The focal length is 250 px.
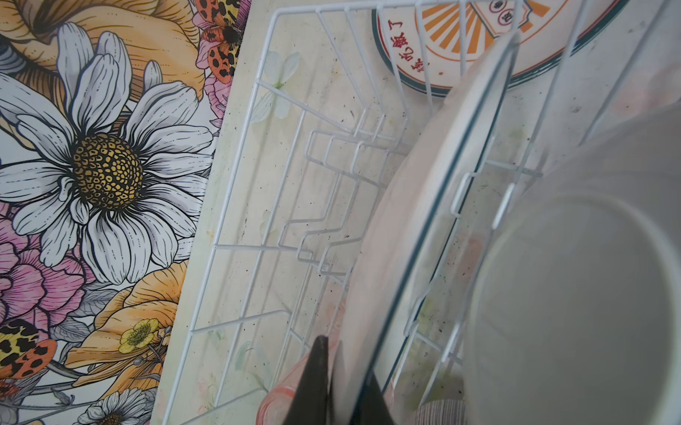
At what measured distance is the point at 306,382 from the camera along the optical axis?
0.234ft

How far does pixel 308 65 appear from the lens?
1.099 feet

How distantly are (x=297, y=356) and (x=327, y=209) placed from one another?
0.18 metres

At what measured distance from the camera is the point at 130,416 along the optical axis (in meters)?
0.50

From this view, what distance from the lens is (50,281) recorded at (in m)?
0.34

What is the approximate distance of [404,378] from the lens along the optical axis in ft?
0.81

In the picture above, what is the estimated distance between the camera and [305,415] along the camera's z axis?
62 mm

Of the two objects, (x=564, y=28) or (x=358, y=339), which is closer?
(x=358, y=339)

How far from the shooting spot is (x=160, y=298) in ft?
1.55

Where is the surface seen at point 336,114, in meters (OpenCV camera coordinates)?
(-0.005, -0.112, 0.306)

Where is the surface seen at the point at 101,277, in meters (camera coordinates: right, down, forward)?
(-0.370, 0.094, 0.389)

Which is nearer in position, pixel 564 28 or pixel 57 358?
pixel 564 28

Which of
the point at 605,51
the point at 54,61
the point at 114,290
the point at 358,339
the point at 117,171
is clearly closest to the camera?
the point at 358,339

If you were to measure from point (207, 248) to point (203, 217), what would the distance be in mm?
53

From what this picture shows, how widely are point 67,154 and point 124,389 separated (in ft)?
1.36

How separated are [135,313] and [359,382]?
1.780 feet

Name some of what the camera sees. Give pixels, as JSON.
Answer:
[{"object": "teal-edged plate", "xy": [416, 209]}]

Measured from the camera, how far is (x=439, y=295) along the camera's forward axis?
233 millimetres
